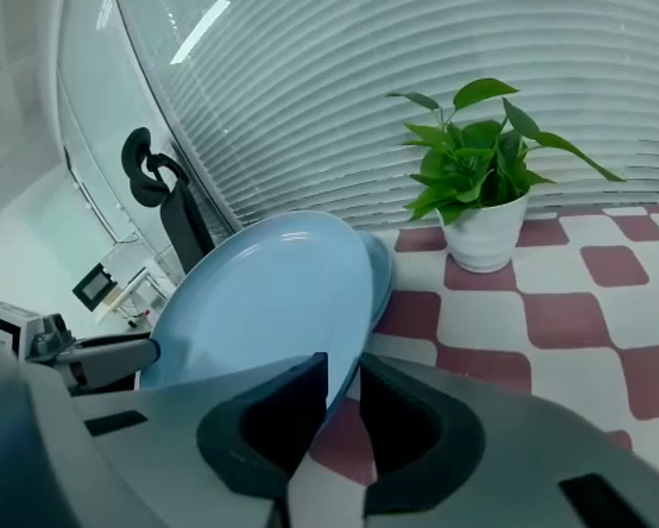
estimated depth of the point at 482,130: 16.7 cm
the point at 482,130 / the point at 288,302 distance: 26.4 cm
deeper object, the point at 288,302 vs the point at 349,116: the point at 349,116
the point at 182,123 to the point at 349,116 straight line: 47.8 cm
